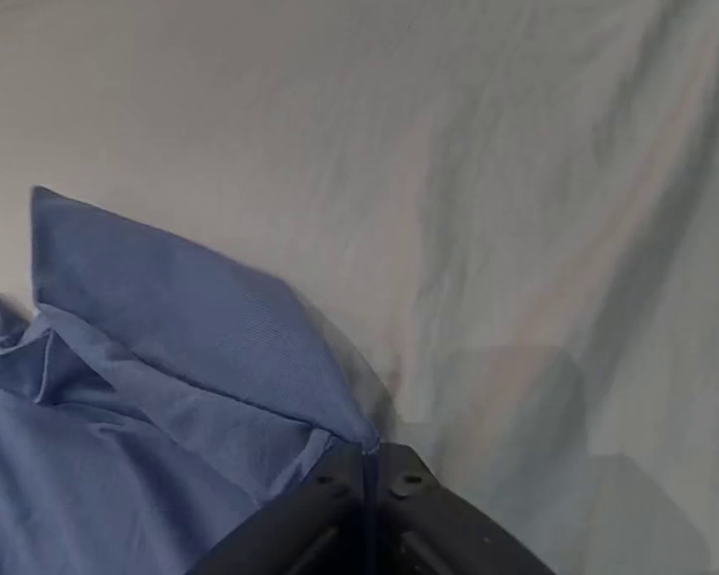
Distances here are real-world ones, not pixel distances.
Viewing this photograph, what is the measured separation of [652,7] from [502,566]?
365 millimetres

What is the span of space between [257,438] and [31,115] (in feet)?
1.077

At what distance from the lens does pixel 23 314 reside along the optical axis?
212 millimetres

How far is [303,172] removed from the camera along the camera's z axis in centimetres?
23.0

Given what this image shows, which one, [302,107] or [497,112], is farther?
[302,107]

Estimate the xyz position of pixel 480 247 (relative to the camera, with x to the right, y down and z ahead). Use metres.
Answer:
(0.049, -0.016, 0.193)

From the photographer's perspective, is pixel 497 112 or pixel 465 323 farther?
pixel 497 112

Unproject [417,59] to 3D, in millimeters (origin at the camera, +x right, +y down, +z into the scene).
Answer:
(34, -134, 264)

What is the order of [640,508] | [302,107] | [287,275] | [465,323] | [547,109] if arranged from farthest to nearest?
[302,107] → [547,109] → [287,275] → [465,323] → [640,508]

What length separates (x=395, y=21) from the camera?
0.290 meters

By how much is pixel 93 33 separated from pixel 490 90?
37.2 centimetres

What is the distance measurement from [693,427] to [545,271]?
3.28 inches

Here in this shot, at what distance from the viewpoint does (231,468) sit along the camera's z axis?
156 millimetres

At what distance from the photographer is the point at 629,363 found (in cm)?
15.9

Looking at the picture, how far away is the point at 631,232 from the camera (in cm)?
18.4

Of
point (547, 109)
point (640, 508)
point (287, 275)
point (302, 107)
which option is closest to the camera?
point (640, 508)

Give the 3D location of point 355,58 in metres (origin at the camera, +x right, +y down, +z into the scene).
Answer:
(-0.003, -0.139, 0.274)

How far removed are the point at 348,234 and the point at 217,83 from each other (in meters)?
0.157

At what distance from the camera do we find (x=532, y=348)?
168 millimetres

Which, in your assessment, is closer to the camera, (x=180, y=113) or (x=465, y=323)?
(x=465, y=323)

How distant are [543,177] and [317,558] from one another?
0.186 metres

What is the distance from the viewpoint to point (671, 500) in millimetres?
132

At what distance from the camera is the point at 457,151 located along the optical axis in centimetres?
22.2
